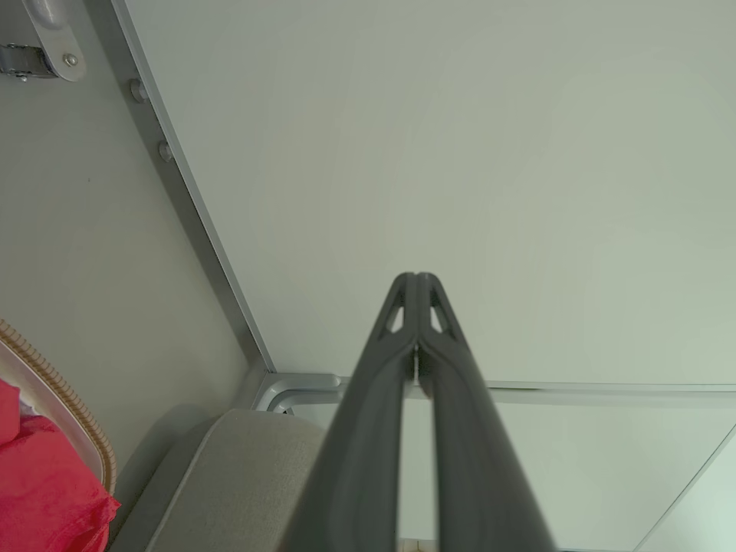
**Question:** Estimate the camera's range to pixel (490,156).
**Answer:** roughly 53.0 cm

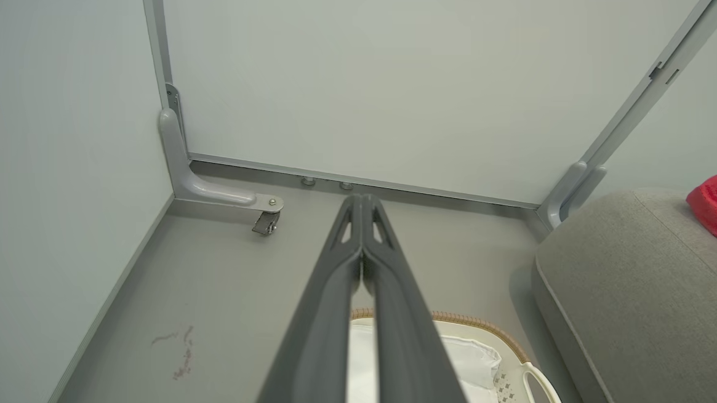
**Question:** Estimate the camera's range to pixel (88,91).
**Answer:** roughly 30.2 cm

